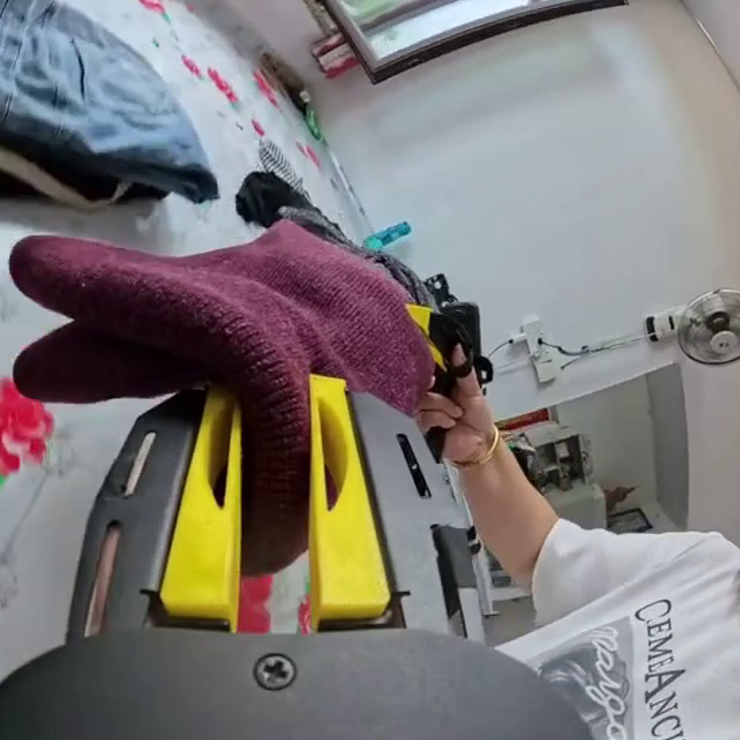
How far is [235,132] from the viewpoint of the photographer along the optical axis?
83.6 centimetres

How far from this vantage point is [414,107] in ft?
5.691

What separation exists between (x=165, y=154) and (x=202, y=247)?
0.196 metres

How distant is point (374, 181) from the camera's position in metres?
1.899

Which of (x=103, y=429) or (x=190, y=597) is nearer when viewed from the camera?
(x=190, y=597)

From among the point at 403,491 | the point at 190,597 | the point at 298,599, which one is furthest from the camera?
the point at 298,599

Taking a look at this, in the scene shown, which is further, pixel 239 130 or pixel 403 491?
pixel 239 130

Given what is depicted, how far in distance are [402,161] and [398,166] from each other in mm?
36

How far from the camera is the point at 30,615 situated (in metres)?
0.163

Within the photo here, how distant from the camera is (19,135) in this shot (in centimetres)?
21.0

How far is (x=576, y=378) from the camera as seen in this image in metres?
1.854

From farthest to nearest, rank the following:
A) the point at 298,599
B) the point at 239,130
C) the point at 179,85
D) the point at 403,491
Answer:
the point at 239,130 → the point at 179,85 → the point at 298,599 → the point at 403,491

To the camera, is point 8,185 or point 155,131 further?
point 155,131

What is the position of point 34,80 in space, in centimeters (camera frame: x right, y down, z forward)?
(-30.5, -29.6, 20.5)

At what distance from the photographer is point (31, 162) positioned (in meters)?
0.233

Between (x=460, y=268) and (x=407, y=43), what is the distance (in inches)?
44.77

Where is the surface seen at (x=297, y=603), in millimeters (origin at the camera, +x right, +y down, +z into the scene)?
(-86, 320, 458)

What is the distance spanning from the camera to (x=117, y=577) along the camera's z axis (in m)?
0.053

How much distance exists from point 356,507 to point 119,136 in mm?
452

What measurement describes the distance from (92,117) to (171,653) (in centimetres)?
46.9

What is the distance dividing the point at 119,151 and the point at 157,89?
180mm

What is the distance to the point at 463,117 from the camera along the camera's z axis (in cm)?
170.5

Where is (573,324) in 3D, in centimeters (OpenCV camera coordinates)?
(103.5, -22.7, 181.2)
